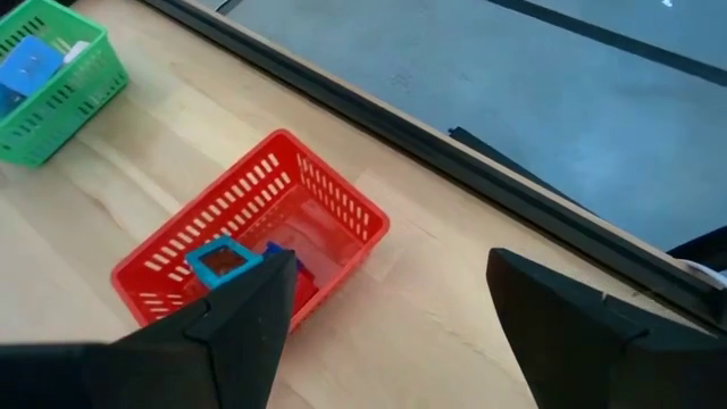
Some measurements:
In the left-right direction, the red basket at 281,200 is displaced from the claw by 0.08 metres to the left.
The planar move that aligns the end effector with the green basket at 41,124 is 0.30 metres to the left and 0.01 metres up.
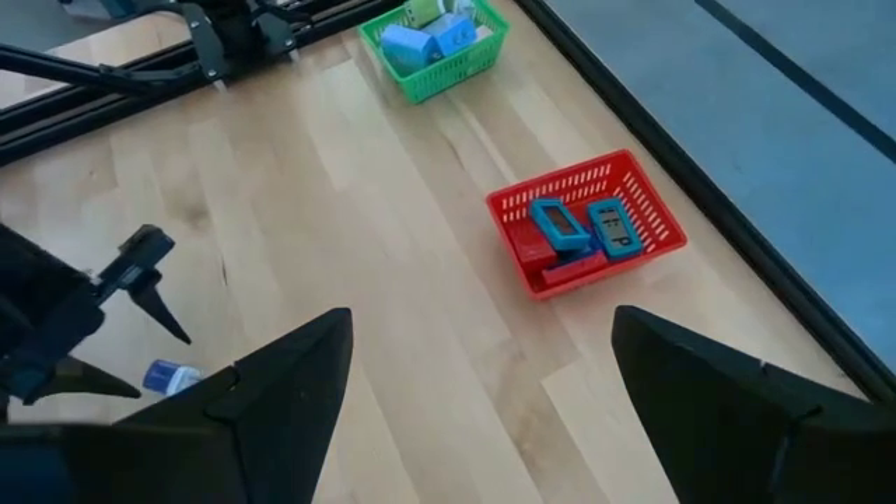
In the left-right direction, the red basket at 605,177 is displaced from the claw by 0.15 metres to the right.
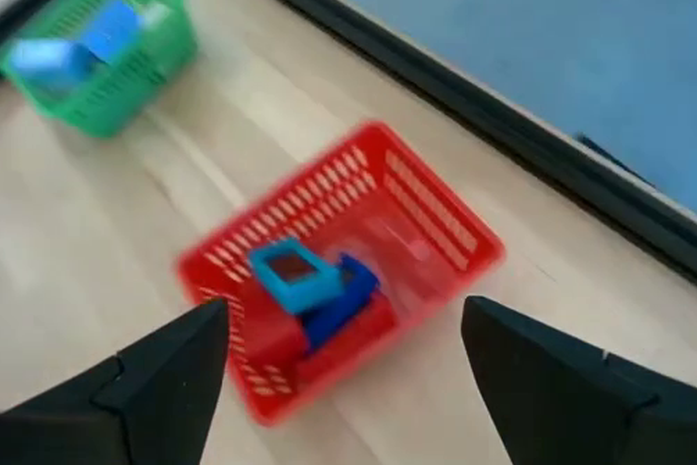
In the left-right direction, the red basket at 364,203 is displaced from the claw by 0.03 metres to the right.
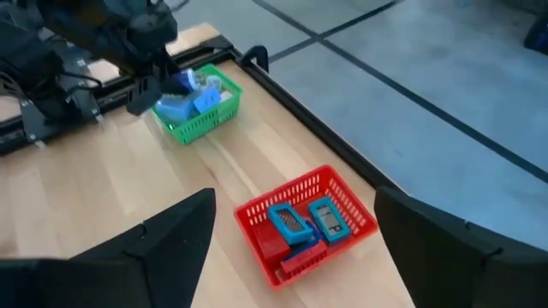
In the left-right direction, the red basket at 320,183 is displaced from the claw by 0.06 metres to the right.
